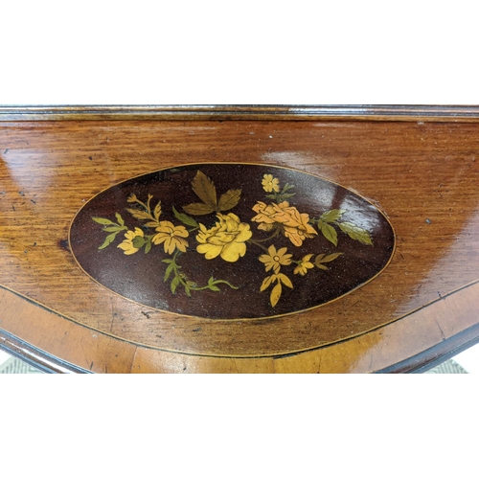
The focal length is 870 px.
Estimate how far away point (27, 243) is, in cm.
64.5
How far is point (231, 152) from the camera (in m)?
0.717
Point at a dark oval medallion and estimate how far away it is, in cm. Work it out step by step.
Pixel: (231, 240)
Edge pixels: (70, 238), (392, 243)
Size in the image = √((392 − 70)² + (243 − 238)²) = 322 px
Real size ≈ 24.0 cm
Distance from the camera = focal length × real size / size in the image = 870 × 24.0 / 322 = 64.8 cm
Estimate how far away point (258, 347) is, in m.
0.585
